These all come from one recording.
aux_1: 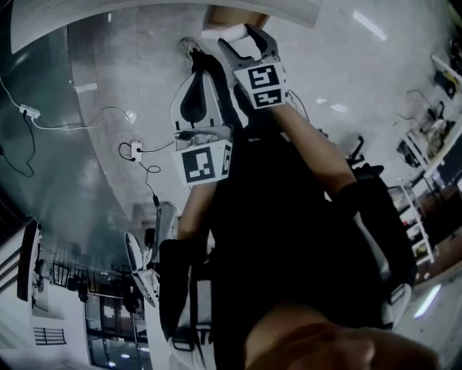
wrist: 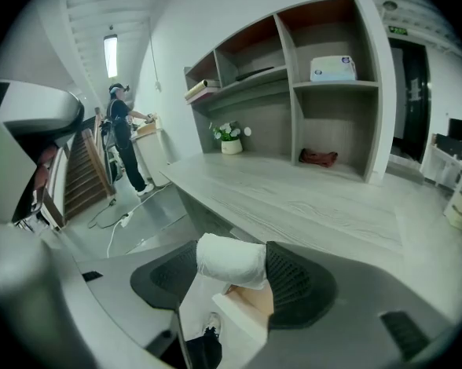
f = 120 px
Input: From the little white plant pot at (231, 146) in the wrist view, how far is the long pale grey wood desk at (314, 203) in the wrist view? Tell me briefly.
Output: About 502 millimeters, straight-line.
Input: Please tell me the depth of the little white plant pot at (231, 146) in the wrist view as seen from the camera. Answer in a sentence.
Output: It's 619 millimeters away.
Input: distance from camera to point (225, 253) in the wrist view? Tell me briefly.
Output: 94 millimeters from the camera.
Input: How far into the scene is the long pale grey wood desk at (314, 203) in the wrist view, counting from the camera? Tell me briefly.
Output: About 218 millimeters.
